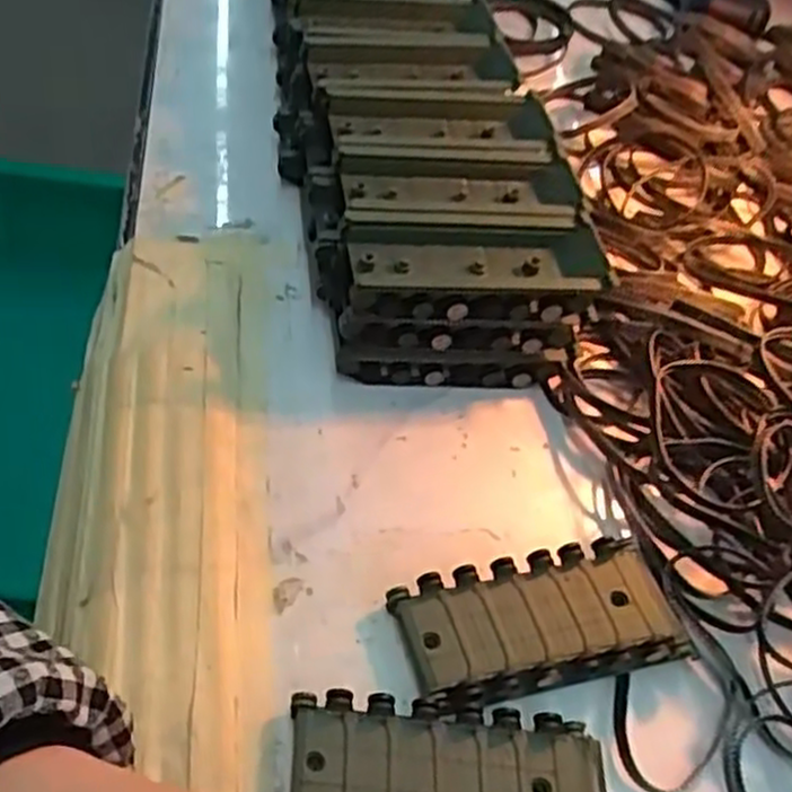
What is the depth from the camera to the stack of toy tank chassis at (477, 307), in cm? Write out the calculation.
Edges: (318, 290), (607, 273)
Actual size parallel to the image plane ≈ 11.7 cm
Size in the image = sqrt((607 - 318)^2 + (290 - 273)^2) = 289 px
Focal length ≈ 840 px
Depth = focal length * actual size / size in the image = 840 * 11.7 / 289 = 34.0 cm
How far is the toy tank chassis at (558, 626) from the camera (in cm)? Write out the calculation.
Edges: (406, 654), (663, 592)
Actual size parallel to the image plane ≈ 8.7 cm
Size in the image = sqrt((663 - 406)^2 + (654 - 592)^2) = 264 px
Depth = focal length * actual size / size in the image = 840 * 8.7 / 264 = 27.7 cm
